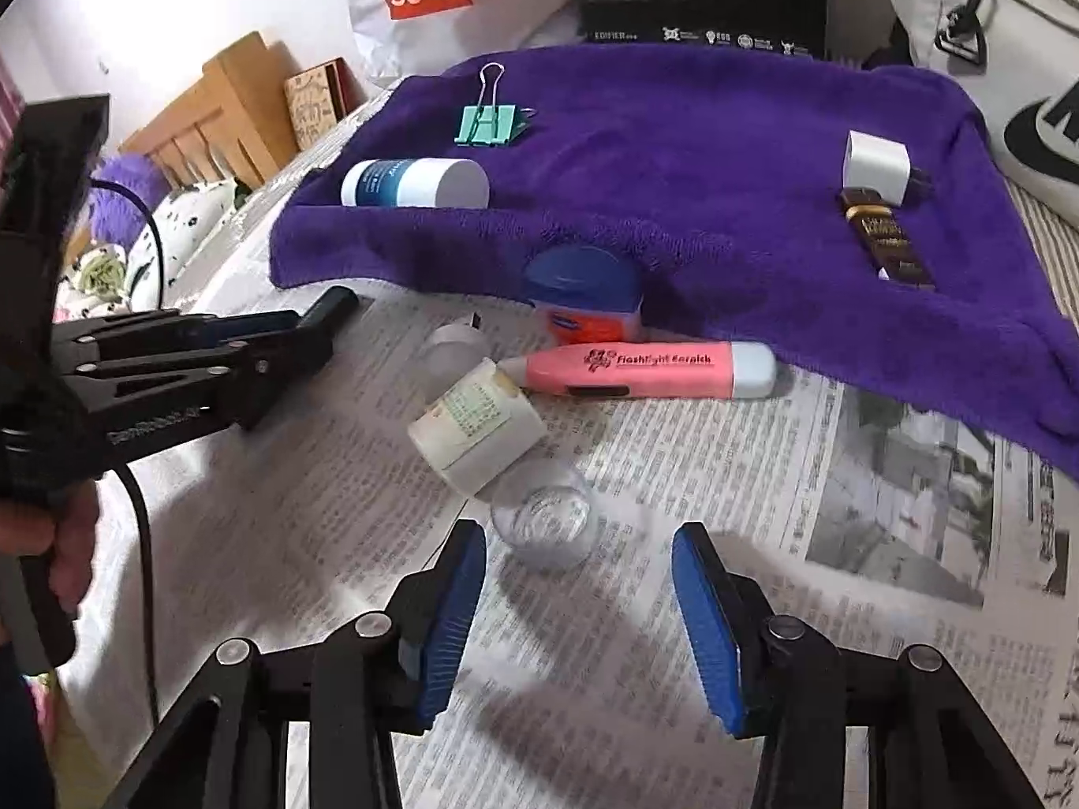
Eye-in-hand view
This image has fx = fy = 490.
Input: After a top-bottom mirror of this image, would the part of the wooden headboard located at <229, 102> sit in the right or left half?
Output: Left.
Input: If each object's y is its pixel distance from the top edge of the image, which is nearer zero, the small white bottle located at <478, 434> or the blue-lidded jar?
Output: The blue-lidded jar.
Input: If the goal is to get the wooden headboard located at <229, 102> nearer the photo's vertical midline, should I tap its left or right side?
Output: Left.
